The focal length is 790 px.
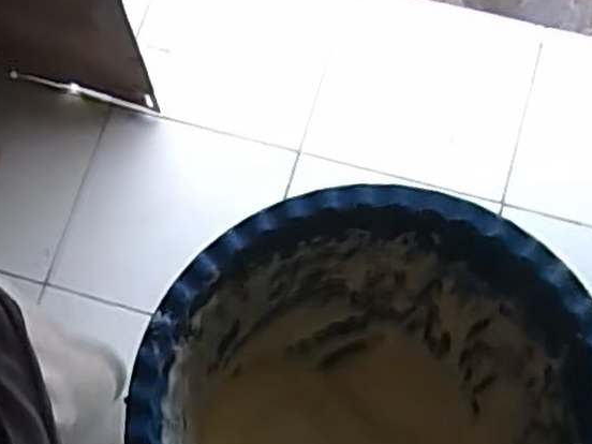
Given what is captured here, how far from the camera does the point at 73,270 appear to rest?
4.943 ft

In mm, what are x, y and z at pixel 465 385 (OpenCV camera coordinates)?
(93, 93, 451)

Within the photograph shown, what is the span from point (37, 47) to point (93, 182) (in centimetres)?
28.1

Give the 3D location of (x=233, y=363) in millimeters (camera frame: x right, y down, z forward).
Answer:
(-38, 83, 451)

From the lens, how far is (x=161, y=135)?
160.7 centimetres

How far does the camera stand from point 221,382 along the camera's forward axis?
0.435 metres

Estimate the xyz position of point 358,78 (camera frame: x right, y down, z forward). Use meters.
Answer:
(0.118, -0.284, 1.674)

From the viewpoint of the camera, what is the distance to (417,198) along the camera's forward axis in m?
0.405

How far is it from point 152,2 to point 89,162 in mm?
357

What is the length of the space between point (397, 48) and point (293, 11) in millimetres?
226

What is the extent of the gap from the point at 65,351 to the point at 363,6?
114.2cm

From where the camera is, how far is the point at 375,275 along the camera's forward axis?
45.3 centimetres

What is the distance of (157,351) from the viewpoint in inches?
15.08

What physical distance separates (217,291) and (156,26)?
1333 millimetres

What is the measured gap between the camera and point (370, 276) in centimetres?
45.5

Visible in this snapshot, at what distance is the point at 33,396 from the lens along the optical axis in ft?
1.876

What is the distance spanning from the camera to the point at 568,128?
5.626 ft
